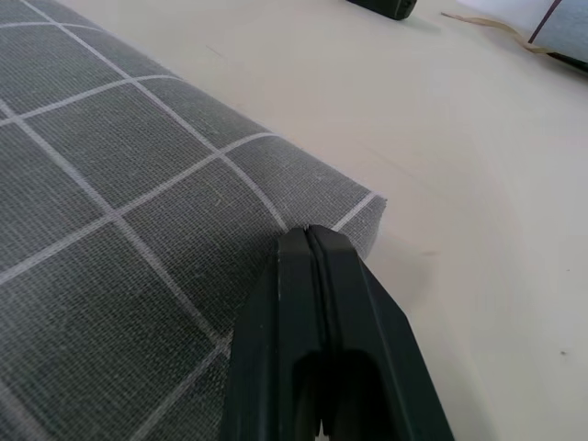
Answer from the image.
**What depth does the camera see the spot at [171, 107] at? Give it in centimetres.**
11.3 cm

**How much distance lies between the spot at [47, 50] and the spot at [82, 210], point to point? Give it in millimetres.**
73 mm

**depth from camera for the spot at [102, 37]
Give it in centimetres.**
13.9 cm

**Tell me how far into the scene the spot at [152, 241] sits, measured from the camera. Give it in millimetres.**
83 mm

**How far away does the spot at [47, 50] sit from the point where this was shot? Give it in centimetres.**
11.9 cm

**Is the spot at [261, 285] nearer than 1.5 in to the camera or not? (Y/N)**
N

